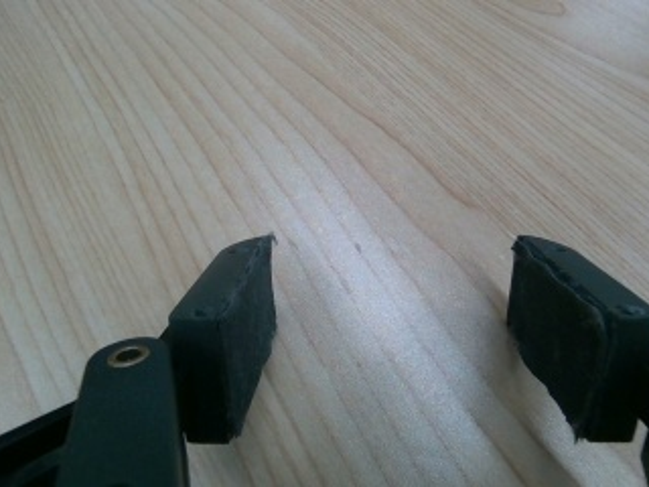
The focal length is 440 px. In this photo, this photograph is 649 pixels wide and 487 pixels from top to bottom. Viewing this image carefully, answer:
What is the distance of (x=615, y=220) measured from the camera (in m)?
0.117

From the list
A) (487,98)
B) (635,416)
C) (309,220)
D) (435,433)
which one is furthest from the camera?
(487,98)

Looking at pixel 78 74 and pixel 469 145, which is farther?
pixel 78 74

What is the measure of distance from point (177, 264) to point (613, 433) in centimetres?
10.2

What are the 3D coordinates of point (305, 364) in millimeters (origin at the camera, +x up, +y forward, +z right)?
(-28, 103, -4)

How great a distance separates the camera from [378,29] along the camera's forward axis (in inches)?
6.50

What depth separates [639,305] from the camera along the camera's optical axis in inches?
2.41

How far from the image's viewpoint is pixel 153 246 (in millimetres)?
122

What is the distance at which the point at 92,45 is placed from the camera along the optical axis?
16.9cm

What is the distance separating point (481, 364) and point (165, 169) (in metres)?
0.104

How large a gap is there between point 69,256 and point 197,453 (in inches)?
2.56

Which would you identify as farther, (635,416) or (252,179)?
(252,179)

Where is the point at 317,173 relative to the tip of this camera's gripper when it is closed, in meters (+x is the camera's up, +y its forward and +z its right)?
(0.027, 0.020, -0.019)

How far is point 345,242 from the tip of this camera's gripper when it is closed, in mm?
15

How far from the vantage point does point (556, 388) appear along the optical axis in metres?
0.074

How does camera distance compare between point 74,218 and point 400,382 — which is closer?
point 400,382

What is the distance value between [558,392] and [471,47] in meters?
0.130

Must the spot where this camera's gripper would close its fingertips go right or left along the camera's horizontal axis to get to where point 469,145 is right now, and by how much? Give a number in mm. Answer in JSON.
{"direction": "right", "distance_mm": 28}

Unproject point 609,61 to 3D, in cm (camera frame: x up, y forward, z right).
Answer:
(6.5, 15.0, 10.2)

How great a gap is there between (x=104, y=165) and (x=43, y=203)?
0.020 metres

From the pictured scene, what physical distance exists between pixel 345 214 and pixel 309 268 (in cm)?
1.9

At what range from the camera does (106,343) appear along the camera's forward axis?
4.29 inches

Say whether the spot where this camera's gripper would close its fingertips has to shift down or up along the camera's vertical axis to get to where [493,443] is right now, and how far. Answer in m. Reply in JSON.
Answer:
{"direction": "down", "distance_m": 0.036}

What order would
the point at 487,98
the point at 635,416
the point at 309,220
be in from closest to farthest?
the point at 635,416 < the point at 309,220 < the point at 487,98

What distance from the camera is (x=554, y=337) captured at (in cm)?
7.4

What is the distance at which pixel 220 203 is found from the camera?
128 millimetres

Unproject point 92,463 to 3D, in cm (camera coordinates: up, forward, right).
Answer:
(-2.3, 4.7, -2.4)
